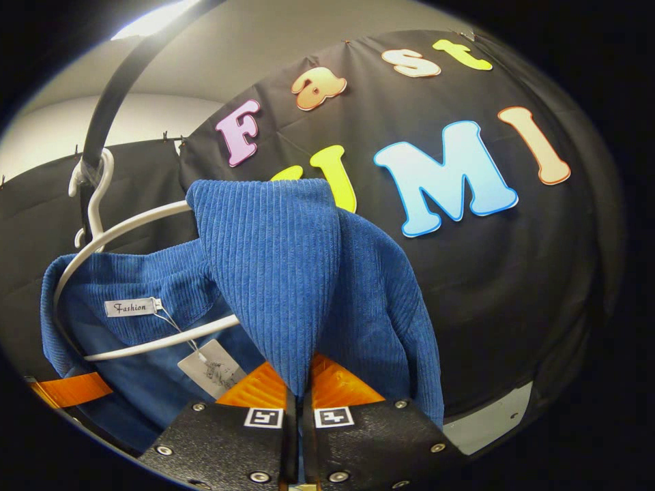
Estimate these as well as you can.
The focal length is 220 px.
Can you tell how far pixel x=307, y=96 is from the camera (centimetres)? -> 69.5 cm from the camera.
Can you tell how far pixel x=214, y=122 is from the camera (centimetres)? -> 89.6 cm from the camera.
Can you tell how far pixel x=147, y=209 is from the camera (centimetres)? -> 94.4 cm from the camera.
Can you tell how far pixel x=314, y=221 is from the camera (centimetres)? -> 12.3 cm from the camera.
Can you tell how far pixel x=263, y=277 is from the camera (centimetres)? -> 10.6 cm from the camera.
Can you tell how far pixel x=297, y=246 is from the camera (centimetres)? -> 11.5 cm from the camera.
